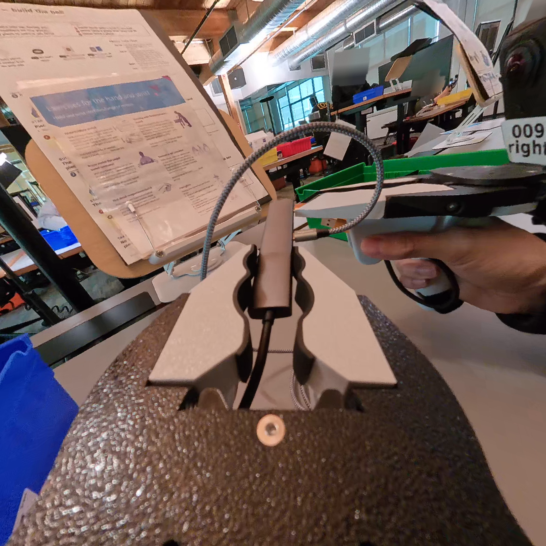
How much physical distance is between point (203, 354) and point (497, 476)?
0.194m

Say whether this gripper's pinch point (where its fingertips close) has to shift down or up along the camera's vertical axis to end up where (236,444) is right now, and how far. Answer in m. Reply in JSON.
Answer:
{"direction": "down", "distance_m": 0.050}

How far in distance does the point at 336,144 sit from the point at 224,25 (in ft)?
13.883

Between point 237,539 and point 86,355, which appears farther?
point 86,355

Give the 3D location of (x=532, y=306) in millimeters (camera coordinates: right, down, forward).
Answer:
(186, 24, 164)

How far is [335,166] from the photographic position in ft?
12.181

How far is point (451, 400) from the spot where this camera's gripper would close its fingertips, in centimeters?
11.4

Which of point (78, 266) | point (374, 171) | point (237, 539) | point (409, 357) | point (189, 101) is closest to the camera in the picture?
point (237, 539)

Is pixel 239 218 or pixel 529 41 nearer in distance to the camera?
pixel 529 41

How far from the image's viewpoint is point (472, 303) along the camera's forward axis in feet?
0.610

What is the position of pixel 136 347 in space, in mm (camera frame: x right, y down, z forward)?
(-43, 24, 72)

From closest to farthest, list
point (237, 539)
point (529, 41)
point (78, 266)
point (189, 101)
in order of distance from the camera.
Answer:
1. point (237, 539)
2. point (529, 41)
3. point (189, 101)
4. point (78, 266)

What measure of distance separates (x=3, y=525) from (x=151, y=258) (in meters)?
0.267

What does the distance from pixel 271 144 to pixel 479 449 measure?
14.2 centimetres

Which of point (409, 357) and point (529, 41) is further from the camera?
point (529, 41)

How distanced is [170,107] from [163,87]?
0.126 feet

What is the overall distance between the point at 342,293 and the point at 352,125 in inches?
149.07

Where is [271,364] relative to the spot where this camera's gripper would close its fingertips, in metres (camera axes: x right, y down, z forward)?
(-0.001, 0.114, 0.095)

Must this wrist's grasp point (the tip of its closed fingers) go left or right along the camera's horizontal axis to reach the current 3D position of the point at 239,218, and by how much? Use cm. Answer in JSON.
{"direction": "left", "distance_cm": 5.9}

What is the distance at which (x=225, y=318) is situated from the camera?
84mm

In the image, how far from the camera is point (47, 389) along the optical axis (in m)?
0.225

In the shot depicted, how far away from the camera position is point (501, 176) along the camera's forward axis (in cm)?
14.0

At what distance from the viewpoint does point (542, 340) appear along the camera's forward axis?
0.647 ft

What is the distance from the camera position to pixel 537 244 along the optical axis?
0.150 m

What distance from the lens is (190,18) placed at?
4.374 meters

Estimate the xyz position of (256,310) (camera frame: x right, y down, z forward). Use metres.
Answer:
(-0.008, 0.018, 0.112)

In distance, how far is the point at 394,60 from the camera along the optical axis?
494.1 cm
